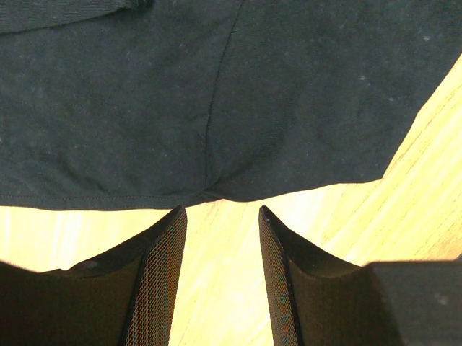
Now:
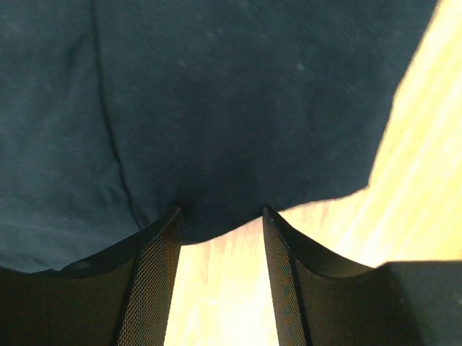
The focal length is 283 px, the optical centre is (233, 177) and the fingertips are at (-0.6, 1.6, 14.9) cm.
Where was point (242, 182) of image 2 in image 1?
[294, 155]
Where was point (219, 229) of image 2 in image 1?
[263, 194]
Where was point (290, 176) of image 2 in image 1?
[330, 157]
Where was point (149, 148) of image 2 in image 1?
[236, 110]
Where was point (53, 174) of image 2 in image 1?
[152, 113]
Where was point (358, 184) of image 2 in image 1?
[377, 174]
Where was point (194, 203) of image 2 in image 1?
[252, 164]
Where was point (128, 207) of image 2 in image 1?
[203, 153]
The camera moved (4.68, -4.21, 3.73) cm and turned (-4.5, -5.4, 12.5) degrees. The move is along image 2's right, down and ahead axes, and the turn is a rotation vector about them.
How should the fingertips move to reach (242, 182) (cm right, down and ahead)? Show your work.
In image 1: (294, 155)
Lens distortion: small
With the camera's turn undone = (294, 155) rotated by (4.5, 5.4, -12.5) degrees = (314, 116)
Disparity in x = 314 - 242 = 72 px
Pixels from centre = 314 - 233 = 81 px
Depth = (focal length * move right - pixels from centre * move ahead) / disparity = (283 * 4.68 - 81 * 3.73) / 72 = (1324.44 - 302.13) / 72 = 1022.31 / 72 = 14.2 cm
Right of the camera = (x - centre x) * depth / focal length = (242 - 233) * 14.2 / 283 = 0.5 cm
Down from the camera = (y - centre y) * depth / focal length = (182 - 177) * 14.2 / 283 = 0.3 cm
From the fingertips = (right, down, depth) - fingertips = (0.5, 0.3, 14.2) - (-0.6, 1.6, 14.9) = (1.1, -1.3, -0.7) cm
If I closed now, would that point be between the fingertips? maybe
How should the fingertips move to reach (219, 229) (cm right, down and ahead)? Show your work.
In image 1: (263, 194)
Lens distortion: small
With the camera's turn undone = (263, 194) rotated by (4.5, 5.4, -12.5) degrees = (291, 162)
Disparity in x = 291 - 219 = 72 px
Pixels from centre = 291 - 233 = 58 px
Depth = (focal length * move right - pixels from centre * move ahead) / disparity = (283 * 4.68 - 58 * 3.73) / 72 = (1324.44 - 216.34) / 72 = 1108.1 / 72 = 15.4 cm
Right of the camera = (x - centre x) * depth / focal length = (219 - 233) * 15.4 / 283 = -0.8 cm
Down from the camera = (y - centre y) * depth / focal length = (229 - 177) * 15.4 / 283 = 2.8 cm
From the fingertips = (right, down, depth) - fingertips = (-0.8, 2.8, 15.4) - (-0.6, 1.6, 14.9) = (-0.2, 1.2, 0.5) cm
If I closed now, would that point be between the fingertips? maybe
